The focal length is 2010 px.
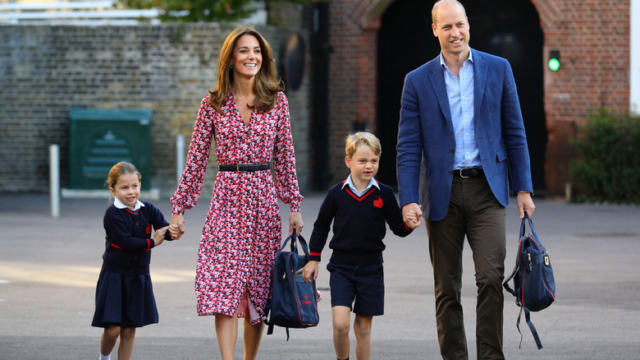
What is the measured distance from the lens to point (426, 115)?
1060 centimetres

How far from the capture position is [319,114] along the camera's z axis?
37.8 meters

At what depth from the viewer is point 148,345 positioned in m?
12.9

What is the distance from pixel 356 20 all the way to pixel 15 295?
21427 mm

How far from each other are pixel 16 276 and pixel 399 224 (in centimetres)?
832

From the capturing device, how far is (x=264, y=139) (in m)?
10.8

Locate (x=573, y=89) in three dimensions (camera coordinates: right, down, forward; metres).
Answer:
(4.39, -1.57, 34.81)

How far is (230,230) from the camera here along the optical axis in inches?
419

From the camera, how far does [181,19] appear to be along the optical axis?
35.0 m

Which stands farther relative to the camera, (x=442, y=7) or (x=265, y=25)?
(x=265, y=25)

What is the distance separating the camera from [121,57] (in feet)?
112

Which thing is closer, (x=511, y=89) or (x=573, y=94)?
(x=511, y=89)

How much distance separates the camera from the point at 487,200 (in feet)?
34.2

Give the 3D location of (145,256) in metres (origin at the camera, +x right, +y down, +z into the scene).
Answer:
(-0.95, 0.42, 11.02)

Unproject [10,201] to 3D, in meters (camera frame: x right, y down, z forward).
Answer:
(-4.98, 0.35, 32.37)

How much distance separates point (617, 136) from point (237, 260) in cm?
2289

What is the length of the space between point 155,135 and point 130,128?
2.56ft

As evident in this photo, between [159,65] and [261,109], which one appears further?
[159,65]

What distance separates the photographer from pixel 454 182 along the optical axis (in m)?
10.5

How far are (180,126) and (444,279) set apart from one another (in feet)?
77.6

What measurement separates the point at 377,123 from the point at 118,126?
641cm
